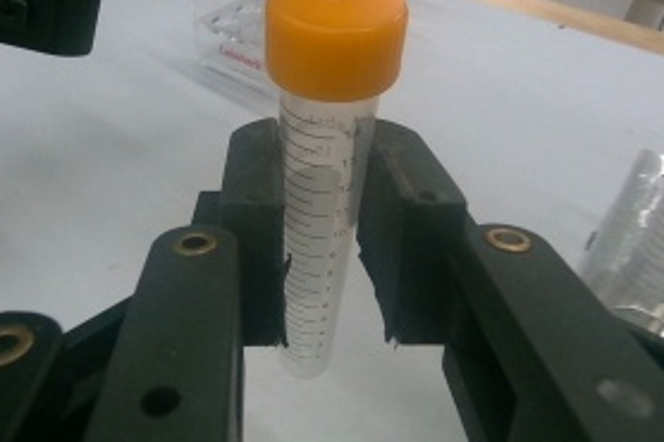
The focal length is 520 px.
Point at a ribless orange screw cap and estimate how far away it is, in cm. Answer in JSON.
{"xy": [335, 32], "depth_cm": 6.1}
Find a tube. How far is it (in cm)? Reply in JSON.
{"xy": [321, 206], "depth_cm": 8.4}
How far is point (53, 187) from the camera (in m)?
0.274
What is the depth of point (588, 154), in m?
0.300
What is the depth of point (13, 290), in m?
0.226
